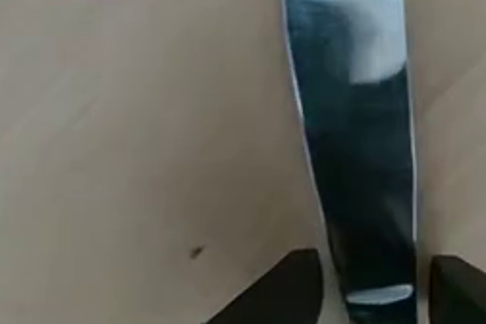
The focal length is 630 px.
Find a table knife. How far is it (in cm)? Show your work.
Location: (350, 72)
Endpoints: (313, 171), (413, 161)
Apparent span = √((413 - 313)² + (171 - 161)²) = 100 px
Real span ≈ 1.5 cm
Distance = focal length · real span / apparent span = 630 · 1.5 / 100 = 9.4 cm
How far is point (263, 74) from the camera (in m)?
0.092
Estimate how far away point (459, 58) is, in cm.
9.6
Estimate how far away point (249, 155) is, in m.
0.095
